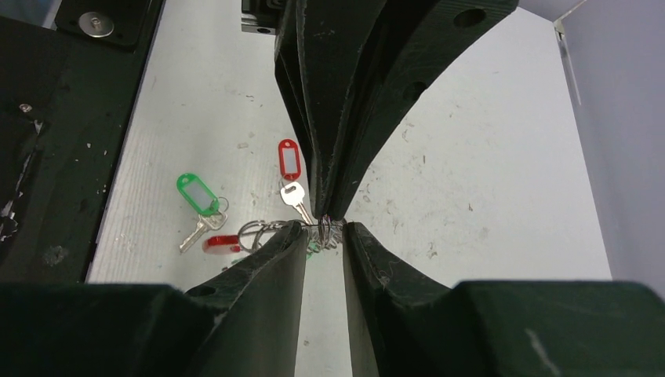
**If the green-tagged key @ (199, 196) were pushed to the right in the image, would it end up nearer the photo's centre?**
yes

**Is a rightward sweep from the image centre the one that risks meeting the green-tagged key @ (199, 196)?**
no

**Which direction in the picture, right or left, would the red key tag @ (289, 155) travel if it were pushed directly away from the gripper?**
left

